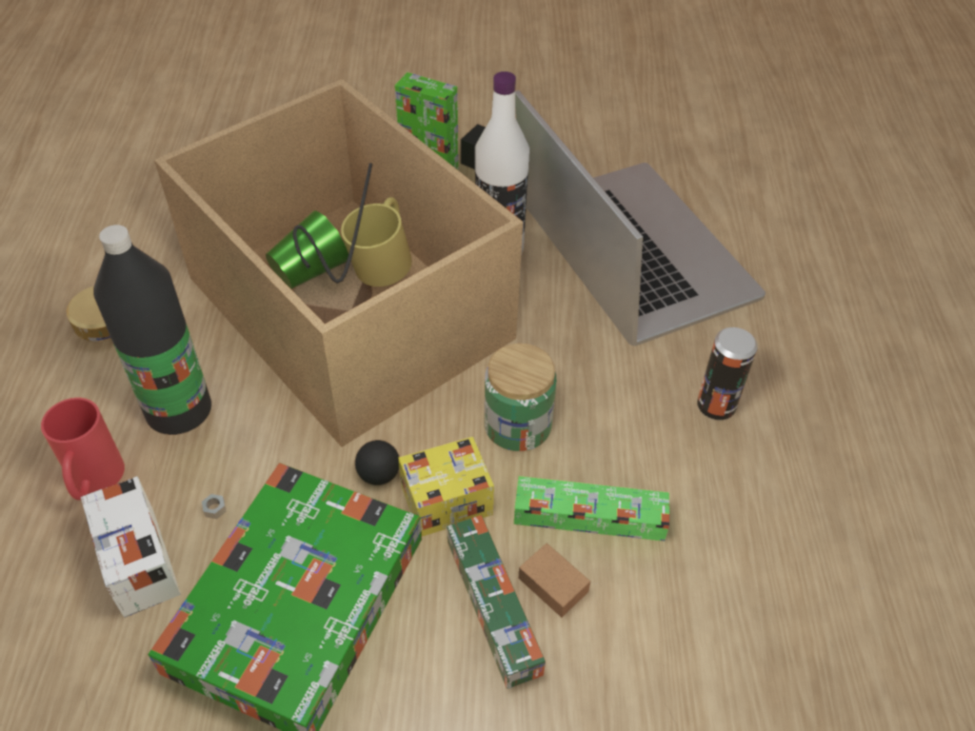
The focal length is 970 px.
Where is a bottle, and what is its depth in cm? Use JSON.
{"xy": [150, 335], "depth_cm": 113.2}
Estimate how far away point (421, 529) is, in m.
1.160
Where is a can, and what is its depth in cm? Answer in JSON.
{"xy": [726, 373], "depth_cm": 122.5}
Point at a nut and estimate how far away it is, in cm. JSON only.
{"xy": [210, 502], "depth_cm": 120.1}
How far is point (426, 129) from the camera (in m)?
1.550
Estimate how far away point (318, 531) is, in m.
1.122
